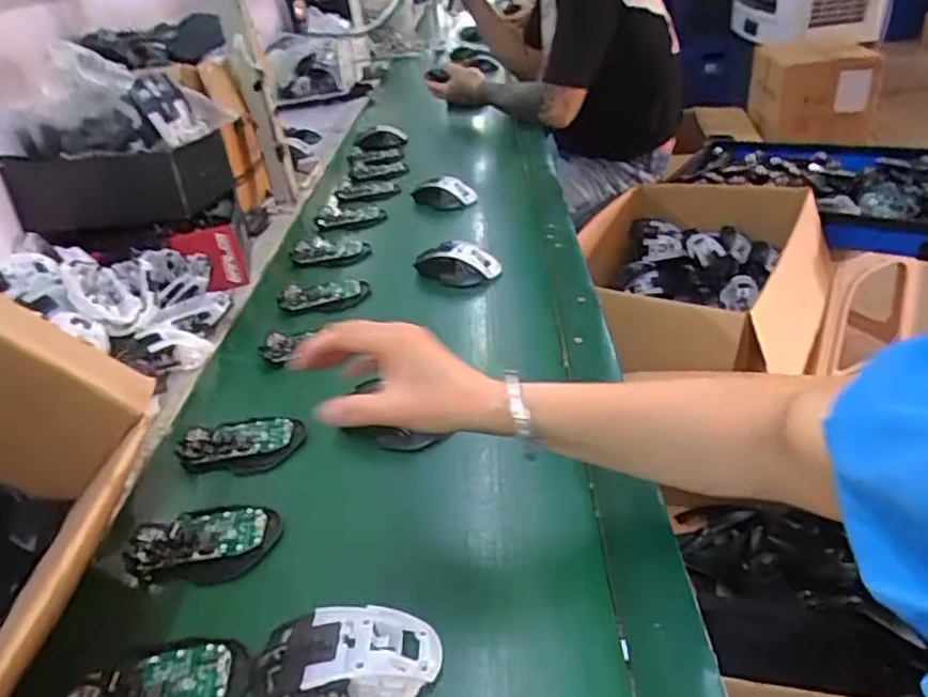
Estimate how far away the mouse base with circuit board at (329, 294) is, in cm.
85.0
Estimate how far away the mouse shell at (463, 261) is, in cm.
86.4
